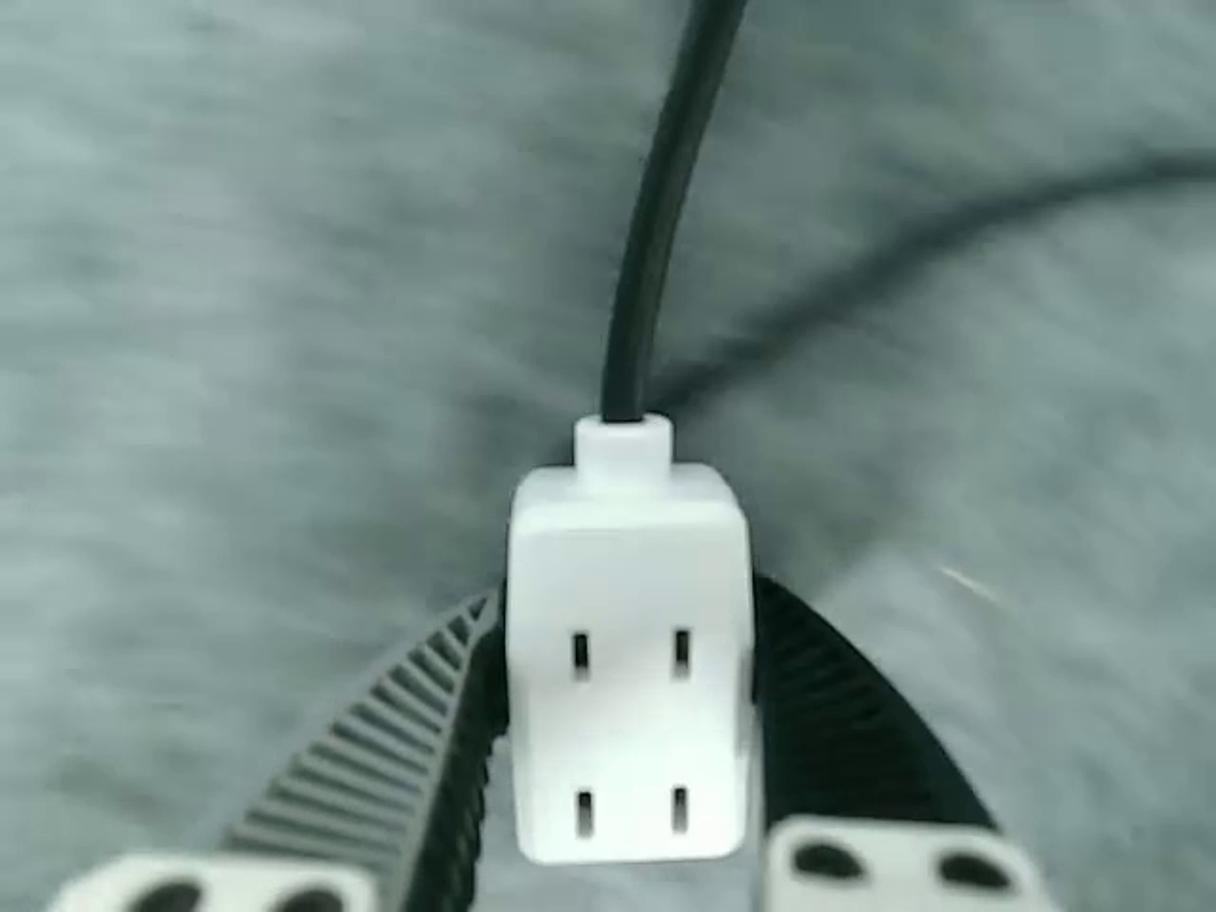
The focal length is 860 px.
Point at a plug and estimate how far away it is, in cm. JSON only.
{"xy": [627, 542], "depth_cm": 9.7}
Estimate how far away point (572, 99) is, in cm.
9.8
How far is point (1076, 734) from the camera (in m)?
0.134
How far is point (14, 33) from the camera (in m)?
0.091
